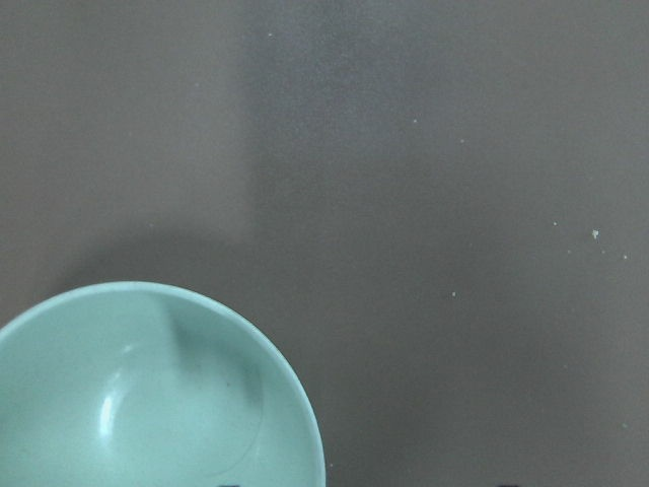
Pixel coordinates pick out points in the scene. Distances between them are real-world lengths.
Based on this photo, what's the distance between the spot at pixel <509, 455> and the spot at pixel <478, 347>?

5.0 cm

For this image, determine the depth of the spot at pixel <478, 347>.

21.5 cm

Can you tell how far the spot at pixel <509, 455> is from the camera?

21.1 cm

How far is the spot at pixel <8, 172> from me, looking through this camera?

21.9 cm

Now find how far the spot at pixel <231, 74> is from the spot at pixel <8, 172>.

11.4 cm

